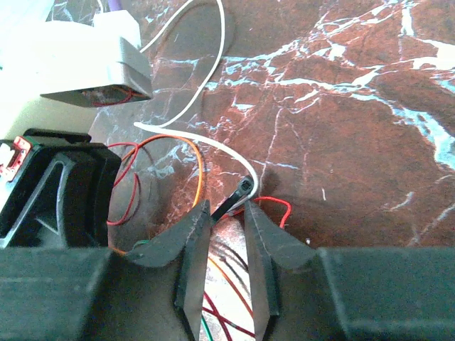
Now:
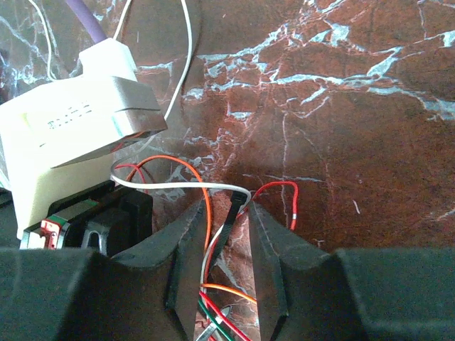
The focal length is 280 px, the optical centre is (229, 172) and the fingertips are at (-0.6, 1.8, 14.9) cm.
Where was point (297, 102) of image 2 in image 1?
[292, 100]
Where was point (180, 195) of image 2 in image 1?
[169, 172]
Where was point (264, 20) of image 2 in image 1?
[281, 36]
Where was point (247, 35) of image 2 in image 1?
[265, 45]
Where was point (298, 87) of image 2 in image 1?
[296, 88]
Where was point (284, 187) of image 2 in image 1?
[265, 171]
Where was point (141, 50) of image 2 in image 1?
[175, 47]
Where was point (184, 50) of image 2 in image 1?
[212, 51]
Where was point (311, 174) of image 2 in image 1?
[290, 162]
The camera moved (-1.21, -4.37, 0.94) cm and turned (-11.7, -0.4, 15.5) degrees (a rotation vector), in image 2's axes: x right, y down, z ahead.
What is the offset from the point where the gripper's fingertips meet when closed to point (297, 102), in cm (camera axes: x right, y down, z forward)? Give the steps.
Same point in image 1: (292, 100)
Lens distortion: small
Without the rotation = (292, 100) rotated by (11.7, 0.4, -15.5) degrees = (268, 19)
Parallax in y = 19 - 102 = -83 px
Pixels from centre = 19 - 172 = -153 px
Depth = (focal length * move down - pixels from centre * move ahead) / parallax = (280 * (-4.37) - (-153) * 0.94) / (-83) = (-1223.6 - (-143.82)) / (-83) = -1079.78 / (-83) = 13.0 cm
Right of the camera = (x - centre x) * depth / focal length = (297 - 229) * 13.0 / 280 = 3.2 cm
Down from the camera = (y - centre y) * depth / focal length = (102 - 172) * 13.0 / 280 = -3.2 cm
From the fingertips = (right, down, depth) - fingertips = (3.2, -3.2, 13.0) - (-0.6, 1.8, 14.9) = (3.8, -5.0, -1.9) cm
Between the fingers? no
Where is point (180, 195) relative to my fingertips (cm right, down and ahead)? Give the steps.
Same point in image 1: (169, 172)
Lens distortion: small
Without the rotation = (169, 172) rotated by (11.7, 0.4, -15.5) degrees = (165, 131)
Parallax in y = 131 - 195 = -64 px
Pixels from centre = 131 - 172 = -41 px
Depth = (focal length * move down - pixels from centre * move ahead) / parallax = (280 * (-4.37) - (-41) * 0.94) / (-64) = (-1223.6 - (-38.54)) / (-64) = -1185.06 / (-64) = 18.5 cm
Right of the camera = (x - centre x) * depth / focal length = (180 - 229) * 18.5 / 280 = -3.2 cm
Down from the camera = (y - centre y) * depth / focal length = (195 - 172) * 18.5 / 280 = 1.5 cm
From the fingertips = (right, down, depth) - fingertips = (-3.2, 1.5, 18.5) - (-0.6, 1.8, 14.9) = (-2.6, -0.3, 3.6) cm
Between the fingers? no
